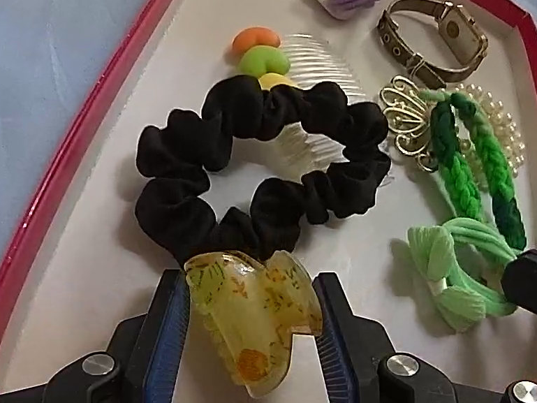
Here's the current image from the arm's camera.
Q: Destination is the yellow translucent hair clip at (x=252, y=323). Moving the gold filigree clip at (x=402, y=114) there: closer to the camera or farther from the camera? Format: JSON
A: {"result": "closer"}
Q: Assuming the gold filigree clip at (x=402, y=114) stays put, should the yellow translucent hair clip at (x=252, y=323) be carried down or up in the picture to reach it? Format: JSON
A: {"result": "up"}
Q: Which direction, right or left, gets the gold filigree clip at (x=402, y=114) over to the yellow translucent hair clip at (x=252, y=323)? Format: JSON
A: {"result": "left"}
